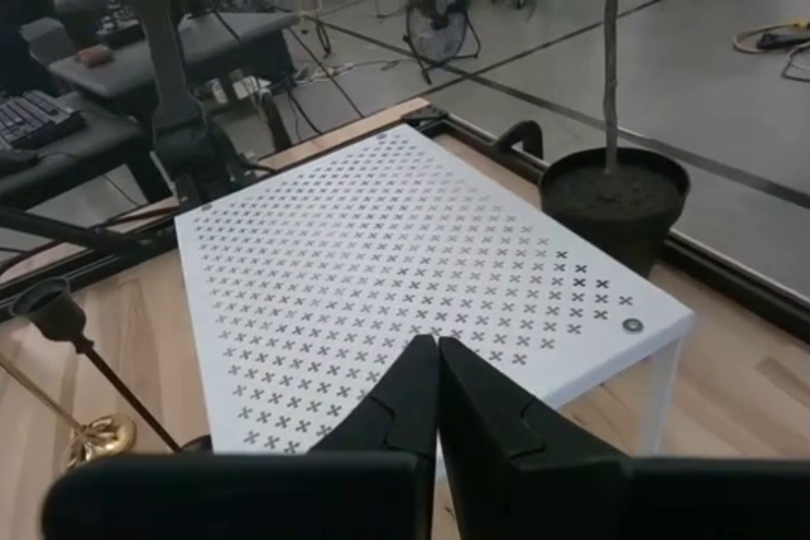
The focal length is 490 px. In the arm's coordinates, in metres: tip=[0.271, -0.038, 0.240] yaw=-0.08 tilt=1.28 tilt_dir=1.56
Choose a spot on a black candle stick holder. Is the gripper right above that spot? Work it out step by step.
Black candle stick holder: pixel (45, 305)
Spot straight below the gripper: below the image
Offset right in the image ≈ -0.222 m
Offset up in the image ≈ 0.125 m
Image right, in the arm's axes = (cos(yaw), sin(yaw)) = (cos(-0.08), sin(-0.08)) = (0.997, -0.080)
Image up, in the arm's axes = (-sin(yaw), cos(yaw)) = (0.080, 0.997)
Move = offset right × image right + offset up × image up = -0.222 × (0.997, -0.080) + 0.125 × (0.080, 0.997) = (-0.211, 0.142) m
Goal = tip + move = (0.271, -0.038) + (-0.211, 0.142) = (0.060, 0.104) m
Distance to move = √((-0.211)² + 0.142²) = 0.254 m
Lined up (within 0.02 m)? 0.254 ≥ 0.02, so no
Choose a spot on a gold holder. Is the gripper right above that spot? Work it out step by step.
Gold holder: pixel (105, 437)
Spot straight below the gripper: below the image
Offset right in the image ≈ -0.334 m
Offset up in the image ≈ 0.179 m
Image right, in the arm's axes = (cos(yaw), sin(yaw)) = (cos(-0.08), sin(-0.08)) = (0.997, -0.080)
Image up, in the arm's axes = (-sin(yaw), cos(yaw)) = (0.080, 0.997)
Move = offset right × image right + offset up × image up = -0.334 × (0.997, -0.080) + 0.179 × (0.080, 0.997) = (-0.319, 0.205) m
Goal = tip + move = (0.271, -0.038) + (-0.319, 0.205) = (-0.048, 0.167) m
Distance to move = √((-0.319)² + 0.205²) = 0.379 m
Lined up (within 0.02 m)? 0.379 ≥ 0.02, so no
